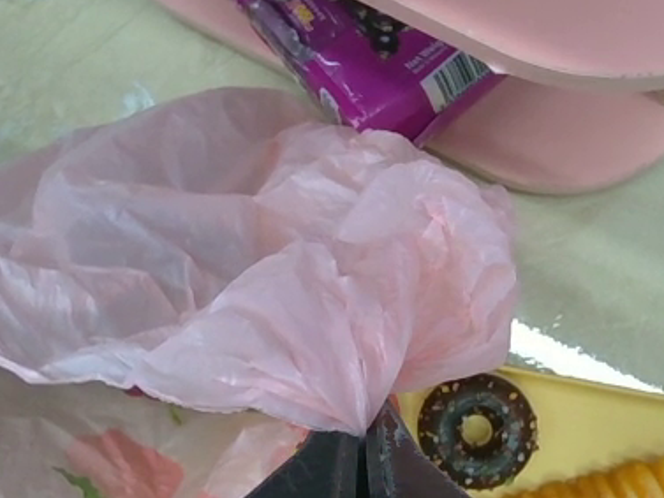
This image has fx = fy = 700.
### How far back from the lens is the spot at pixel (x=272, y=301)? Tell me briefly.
From where the picture was taken, the spot at pixel (x=272, y=301) is about 5.2 inches away.

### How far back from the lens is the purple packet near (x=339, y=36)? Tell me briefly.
From where the picture was taken, the purple packet near (x=339, y=36) is about 13.8 inches away.

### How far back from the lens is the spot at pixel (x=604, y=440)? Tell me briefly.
From where the picture was taken, the spot at pixel (x=604, y=440) is about 15.1 inches away.

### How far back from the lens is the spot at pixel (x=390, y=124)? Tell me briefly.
From where the picture was taken, the spot at pixel (x=390, y=124) is about 13.5 inches away.

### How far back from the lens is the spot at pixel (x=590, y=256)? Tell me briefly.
From where the picture was taken, the spot at pixel (x=590, y=256) is about 15.9 inches away.

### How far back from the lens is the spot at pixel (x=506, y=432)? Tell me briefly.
From where the picture was taken, the spot at pixel (x=506, y=432) is about 14.6 inches away.

